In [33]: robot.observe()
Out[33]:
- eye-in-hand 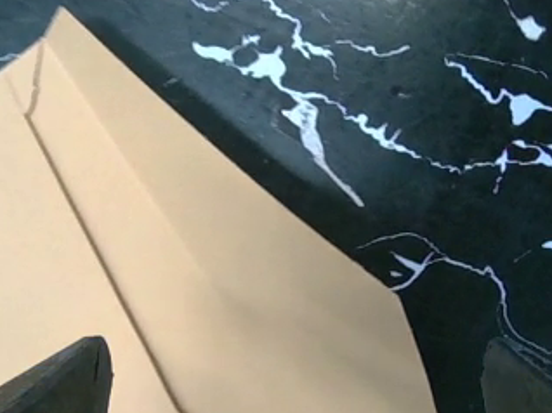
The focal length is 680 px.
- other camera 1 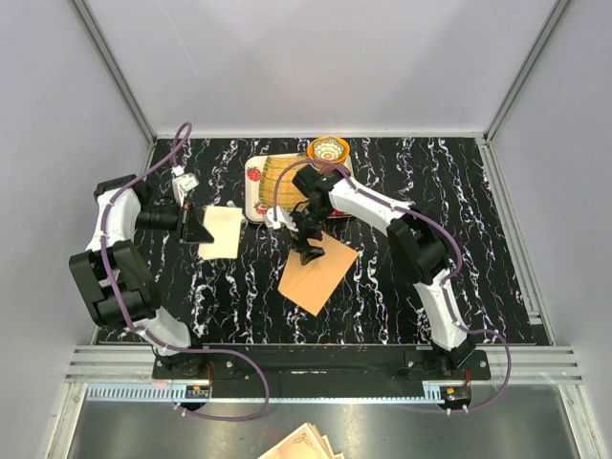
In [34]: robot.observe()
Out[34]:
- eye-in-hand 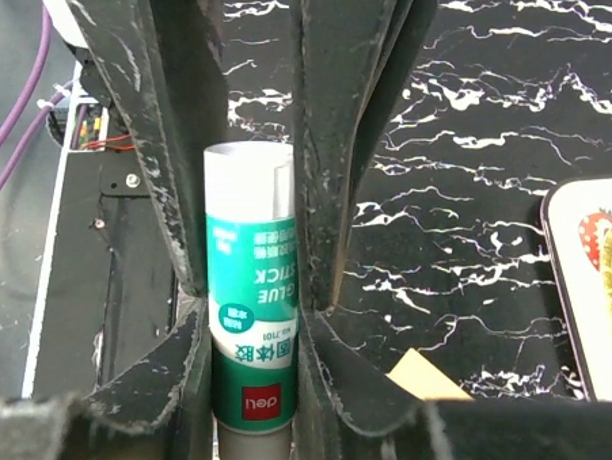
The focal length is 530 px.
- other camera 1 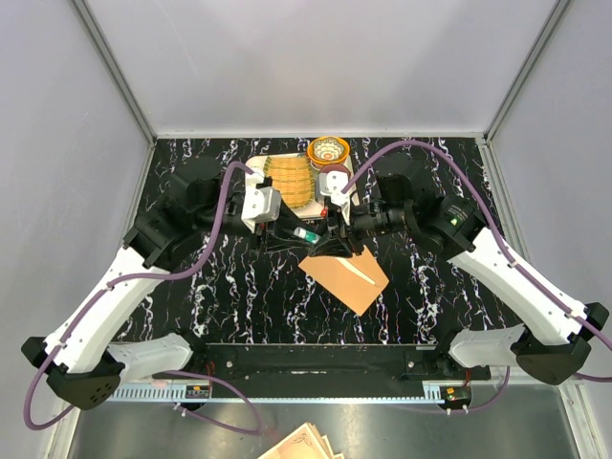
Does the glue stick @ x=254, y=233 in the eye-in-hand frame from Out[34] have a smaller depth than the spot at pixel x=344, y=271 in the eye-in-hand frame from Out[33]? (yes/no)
Yes.
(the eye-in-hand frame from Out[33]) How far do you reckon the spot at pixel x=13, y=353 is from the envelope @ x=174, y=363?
2.0 inches.
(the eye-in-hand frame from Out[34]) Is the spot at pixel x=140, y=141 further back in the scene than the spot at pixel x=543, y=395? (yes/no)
No.
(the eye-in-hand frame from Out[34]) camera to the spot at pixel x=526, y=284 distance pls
20.3 inches.
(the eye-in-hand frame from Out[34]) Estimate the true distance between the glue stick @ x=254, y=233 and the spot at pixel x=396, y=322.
16.4 inches.
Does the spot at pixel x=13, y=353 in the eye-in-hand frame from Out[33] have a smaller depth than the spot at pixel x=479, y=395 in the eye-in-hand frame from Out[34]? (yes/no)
Yes.
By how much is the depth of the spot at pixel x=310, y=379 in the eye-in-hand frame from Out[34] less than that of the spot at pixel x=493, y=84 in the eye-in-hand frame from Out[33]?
3.8 inches.
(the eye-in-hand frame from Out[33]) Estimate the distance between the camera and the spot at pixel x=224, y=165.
7.7 inches.
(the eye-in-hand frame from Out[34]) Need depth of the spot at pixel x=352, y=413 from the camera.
2.9 inches.
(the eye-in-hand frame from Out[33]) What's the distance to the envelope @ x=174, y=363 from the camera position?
7.9 inches.
